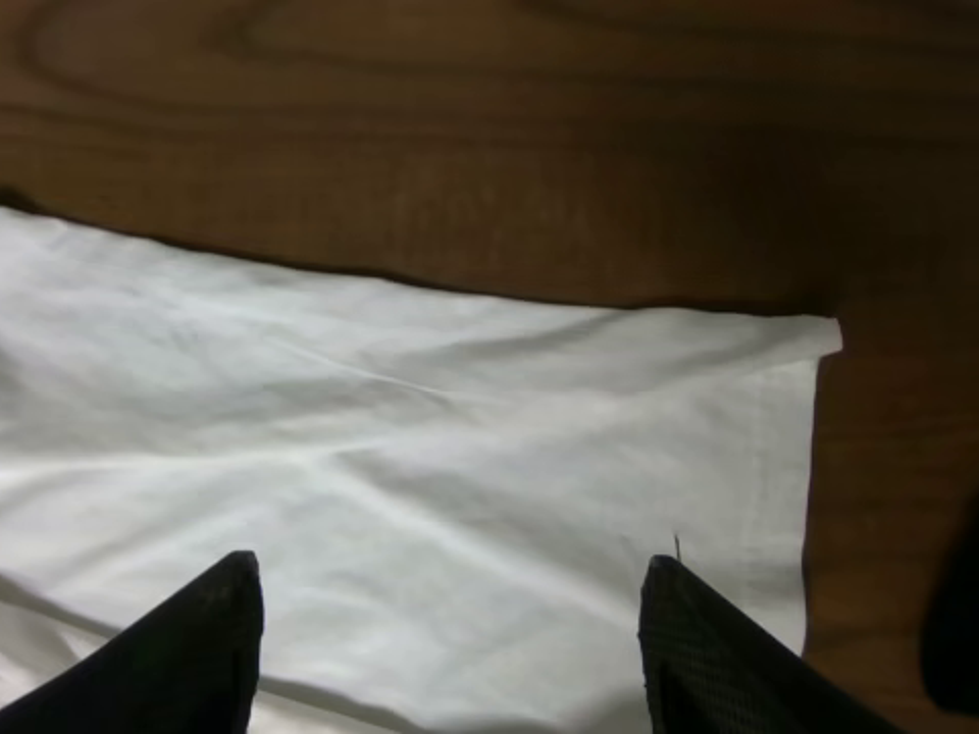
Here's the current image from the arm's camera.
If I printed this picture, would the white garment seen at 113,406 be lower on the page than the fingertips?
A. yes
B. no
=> B. no
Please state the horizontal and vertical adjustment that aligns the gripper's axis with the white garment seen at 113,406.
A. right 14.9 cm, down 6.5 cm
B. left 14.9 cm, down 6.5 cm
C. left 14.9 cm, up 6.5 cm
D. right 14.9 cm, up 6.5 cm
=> B. left 14.9 cm, down 6.5 cm
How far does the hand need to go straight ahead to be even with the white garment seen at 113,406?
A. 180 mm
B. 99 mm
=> A. 180 mm
